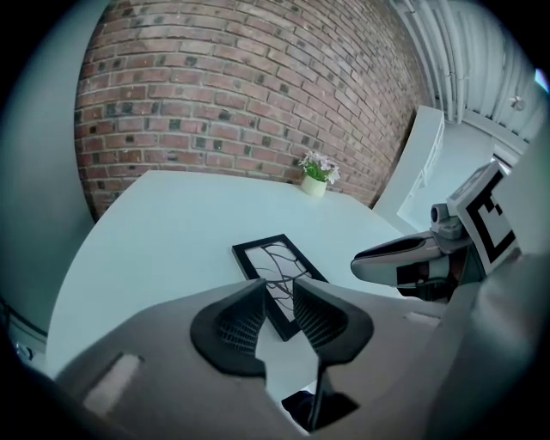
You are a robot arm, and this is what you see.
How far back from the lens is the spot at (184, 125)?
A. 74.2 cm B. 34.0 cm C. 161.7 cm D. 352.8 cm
B.
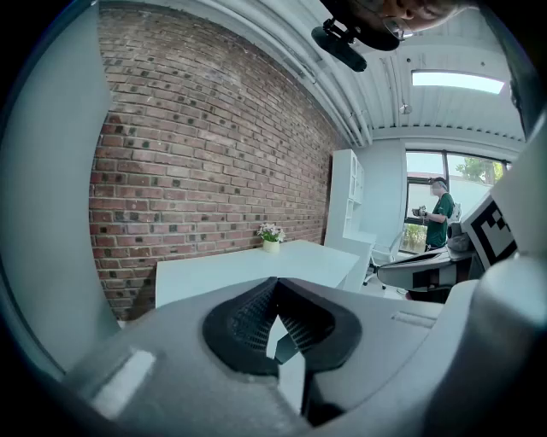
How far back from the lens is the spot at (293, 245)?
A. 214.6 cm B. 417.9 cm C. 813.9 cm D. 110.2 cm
D.
